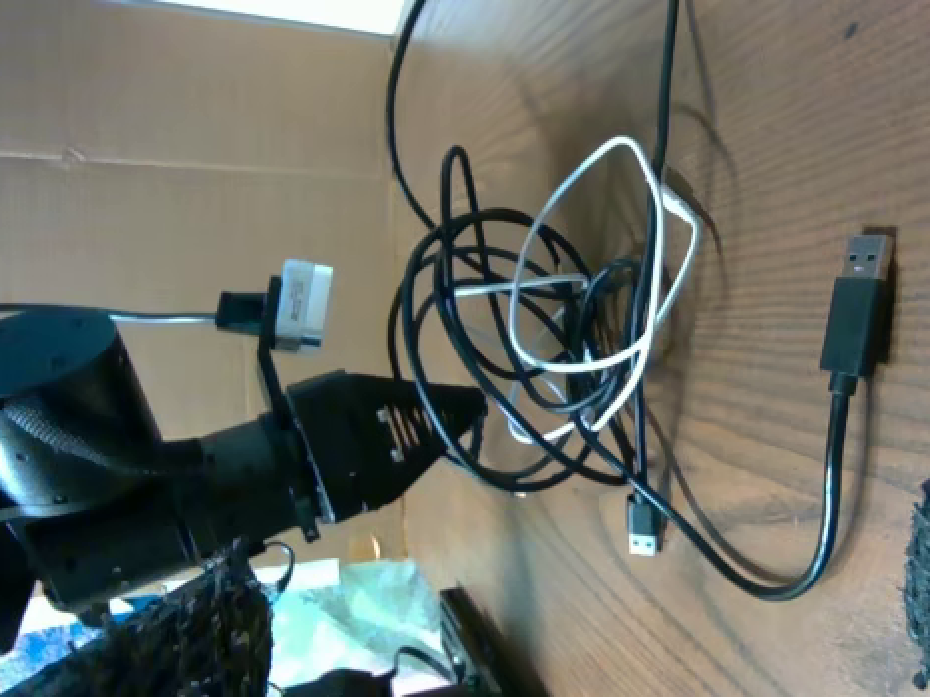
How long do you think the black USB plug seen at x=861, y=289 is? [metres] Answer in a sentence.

Taking its longest dimension, the black USB plug seen at x=861, y=289 measures about 0.044 metres.

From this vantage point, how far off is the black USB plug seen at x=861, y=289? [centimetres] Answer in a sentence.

The camera sees the black USB plug seen at x=861, y=289 at a depth of 17.4 centimetres.

